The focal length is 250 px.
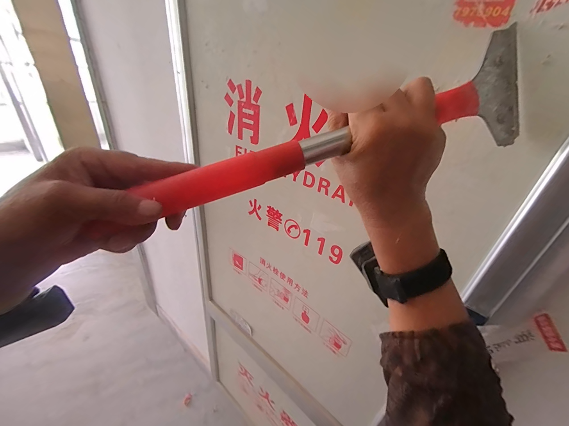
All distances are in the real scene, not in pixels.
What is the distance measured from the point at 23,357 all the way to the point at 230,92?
5.973 ft

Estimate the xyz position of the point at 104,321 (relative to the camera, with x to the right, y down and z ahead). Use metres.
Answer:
(-1.148, 0.694, 1.618)

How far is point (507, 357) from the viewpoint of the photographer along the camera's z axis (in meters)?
0.320

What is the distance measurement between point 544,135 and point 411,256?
16.3 cm

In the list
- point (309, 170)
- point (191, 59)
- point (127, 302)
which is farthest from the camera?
point (127, 302)

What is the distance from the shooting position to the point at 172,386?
130.8cm

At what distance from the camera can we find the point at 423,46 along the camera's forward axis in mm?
273

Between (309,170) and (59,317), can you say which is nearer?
(59,317)

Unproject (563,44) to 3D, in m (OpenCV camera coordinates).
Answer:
(0.229, -0.138, 0.204)

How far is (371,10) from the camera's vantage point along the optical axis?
0.290 metres

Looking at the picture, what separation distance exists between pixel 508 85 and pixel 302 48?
0.249m

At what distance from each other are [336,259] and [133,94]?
875 mm

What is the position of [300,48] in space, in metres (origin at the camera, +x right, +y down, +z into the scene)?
(0.023, -0.234, 0.357)

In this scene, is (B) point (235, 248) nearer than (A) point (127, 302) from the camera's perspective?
Yes

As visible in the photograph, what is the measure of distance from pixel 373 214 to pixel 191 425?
1521 mm

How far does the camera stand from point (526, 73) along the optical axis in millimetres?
222

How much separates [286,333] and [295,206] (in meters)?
0.448

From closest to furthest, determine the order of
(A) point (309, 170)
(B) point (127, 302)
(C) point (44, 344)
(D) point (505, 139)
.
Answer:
1. (D) point (505, 139)
2. (A) point (309, 170)
3. (C) point (44, 344)
4. (B) point (127, 302)

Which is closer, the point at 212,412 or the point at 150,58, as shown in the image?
the point at 150,58

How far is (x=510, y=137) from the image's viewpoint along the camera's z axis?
229mm

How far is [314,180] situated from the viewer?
16.67 inches

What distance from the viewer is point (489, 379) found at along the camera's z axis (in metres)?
0.192

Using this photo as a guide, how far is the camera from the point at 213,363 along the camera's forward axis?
110.6 cm
